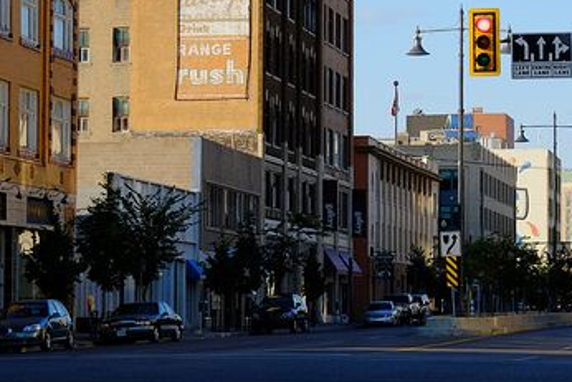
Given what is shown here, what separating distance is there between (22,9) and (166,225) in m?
9.37

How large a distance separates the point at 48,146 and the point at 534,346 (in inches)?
946

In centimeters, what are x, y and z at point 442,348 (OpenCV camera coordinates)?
(405, 408, 4586)

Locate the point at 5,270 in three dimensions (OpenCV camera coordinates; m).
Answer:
(-9.68, 2.74, 61.81)

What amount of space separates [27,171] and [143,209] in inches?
173

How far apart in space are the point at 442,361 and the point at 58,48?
34.6 m

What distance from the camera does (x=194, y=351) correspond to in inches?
1718

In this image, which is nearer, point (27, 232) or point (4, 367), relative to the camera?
point (4, 367)

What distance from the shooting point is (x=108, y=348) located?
51.0 m

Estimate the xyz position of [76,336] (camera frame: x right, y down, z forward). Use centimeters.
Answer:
(-735, 512, 6275)

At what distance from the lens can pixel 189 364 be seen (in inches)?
1314

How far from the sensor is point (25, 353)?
4685cm

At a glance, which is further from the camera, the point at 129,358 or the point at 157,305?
the point at 157,305

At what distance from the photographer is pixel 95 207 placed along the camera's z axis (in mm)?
61861

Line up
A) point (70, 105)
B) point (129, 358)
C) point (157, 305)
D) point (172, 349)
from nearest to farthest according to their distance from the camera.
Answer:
point (129, 358)
point (172, 349)
point (157, 305)
point (70, 105)

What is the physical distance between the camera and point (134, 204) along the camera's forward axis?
6654 cm

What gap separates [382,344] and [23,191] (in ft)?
60.5

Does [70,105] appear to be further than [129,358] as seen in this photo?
Yes

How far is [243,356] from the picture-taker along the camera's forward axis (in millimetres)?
38243

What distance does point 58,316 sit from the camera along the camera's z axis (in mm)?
49890

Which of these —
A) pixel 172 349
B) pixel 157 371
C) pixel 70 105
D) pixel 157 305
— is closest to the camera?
pixel 157 371

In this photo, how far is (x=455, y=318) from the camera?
218 feet

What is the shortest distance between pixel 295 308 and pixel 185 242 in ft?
22.8
